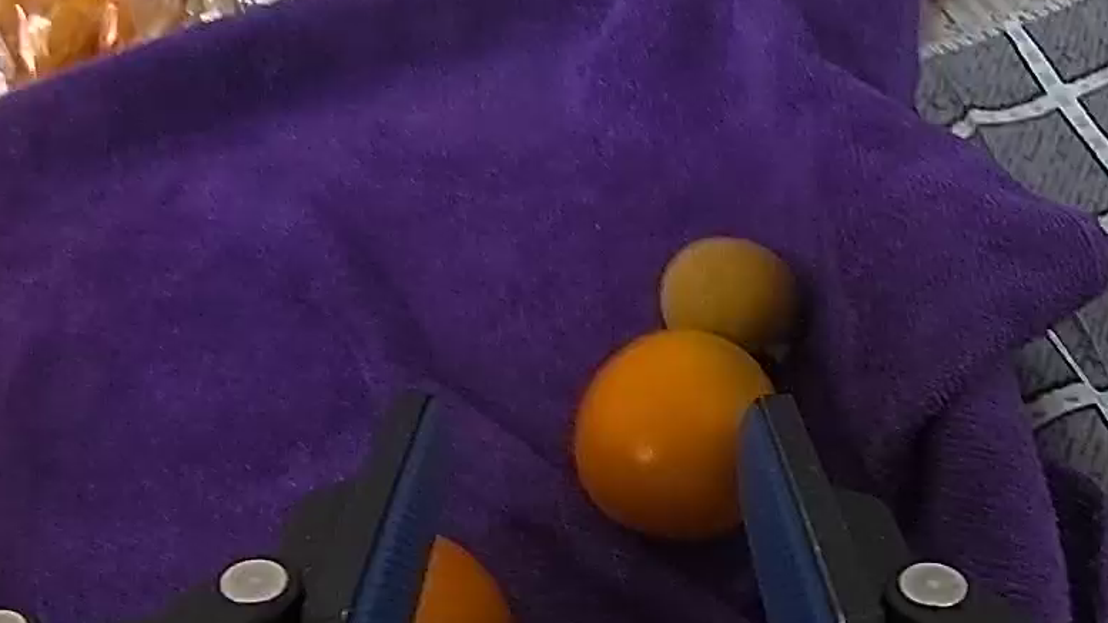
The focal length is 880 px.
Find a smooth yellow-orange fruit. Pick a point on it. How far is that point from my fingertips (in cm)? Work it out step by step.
Where the fingertips would meet: at (601, 437), depth ≈ 12.9 cm
Smooth yellow-orange fruit: at (659, 416), depth ≈ 13.0 cm
Ahead = object depth - fingertip depth = 13.0 - 12.9 = 0.1 cm
Right of the fingertips ≈ 0.9 cm
Down from the fingertips ≈ -0.3 cm
Straight-line distance = sqrt(ahead^2 + right^2 + down^2) = sqrt(0.1^2 + 0.9^2 + (-0.3)^2) = 1.0 cm
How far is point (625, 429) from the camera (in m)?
0.132
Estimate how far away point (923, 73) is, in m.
0.211
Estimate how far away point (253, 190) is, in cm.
22.6
